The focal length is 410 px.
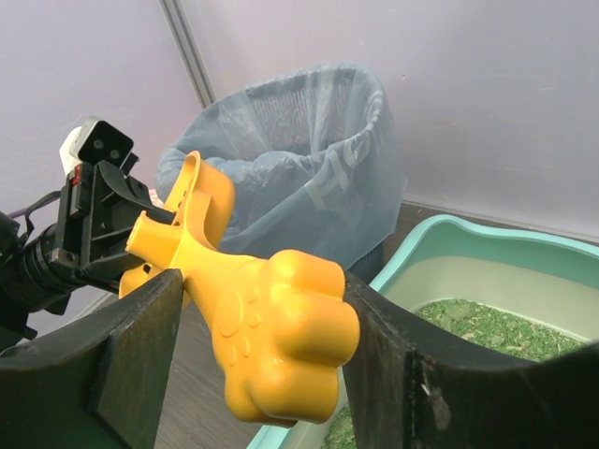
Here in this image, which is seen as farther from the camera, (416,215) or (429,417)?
(416,215)

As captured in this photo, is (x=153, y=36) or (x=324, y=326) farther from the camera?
(x=153, y=36)

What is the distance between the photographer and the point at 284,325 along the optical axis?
0.269 ft

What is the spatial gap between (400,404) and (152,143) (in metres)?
0.89

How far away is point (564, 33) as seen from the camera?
0.51m

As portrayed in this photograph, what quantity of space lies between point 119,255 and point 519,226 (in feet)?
2.04

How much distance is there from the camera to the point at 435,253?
52.6cm

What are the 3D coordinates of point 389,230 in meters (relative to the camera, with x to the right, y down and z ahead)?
(0.107, 0.008, 0.499)

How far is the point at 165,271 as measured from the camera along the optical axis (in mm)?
137

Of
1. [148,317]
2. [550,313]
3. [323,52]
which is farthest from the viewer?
[323,52]

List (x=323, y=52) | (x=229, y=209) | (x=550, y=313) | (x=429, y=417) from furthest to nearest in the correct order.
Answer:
(x=323, y=52) > (x=550, y=313) > (x=229, y=209) > (x=429, y=417)

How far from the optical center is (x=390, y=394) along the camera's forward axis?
0.09m

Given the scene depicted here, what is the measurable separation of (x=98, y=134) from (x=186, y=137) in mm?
174

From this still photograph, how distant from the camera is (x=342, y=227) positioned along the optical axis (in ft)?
1.41

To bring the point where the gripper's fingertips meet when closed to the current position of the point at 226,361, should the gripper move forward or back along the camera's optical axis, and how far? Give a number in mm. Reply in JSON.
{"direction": "back", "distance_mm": 51}

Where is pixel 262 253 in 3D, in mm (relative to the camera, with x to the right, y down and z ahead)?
(-41, 32, 442)

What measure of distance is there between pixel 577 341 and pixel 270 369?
1.736 ft

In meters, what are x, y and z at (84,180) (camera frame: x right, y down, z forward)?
(-0.169, -0.035, 0.304)

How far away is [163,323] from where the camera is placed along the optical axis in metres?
0.12

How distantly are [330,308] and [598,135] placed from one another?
2.023 feet

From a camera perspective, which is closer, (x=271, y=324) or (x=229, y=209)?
(x=271, y=324)

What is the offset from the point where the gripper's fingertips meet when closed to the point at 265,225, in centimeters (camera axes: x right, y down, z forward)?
(-1.9, -1.8, 26.7)

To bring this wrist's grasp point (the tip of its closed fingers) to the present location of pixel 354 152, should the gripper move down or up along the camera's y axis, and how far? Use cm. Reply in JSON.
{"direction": "up", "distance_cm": 8.9}

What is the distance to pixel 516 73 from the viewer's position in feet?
1.85

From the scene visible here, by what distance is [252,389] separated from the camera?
84 mm

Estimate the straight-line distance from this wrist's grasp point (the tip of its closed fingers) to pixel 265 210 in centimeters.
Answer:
26.3

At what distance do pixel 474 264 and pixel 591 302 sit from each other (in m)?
0.12
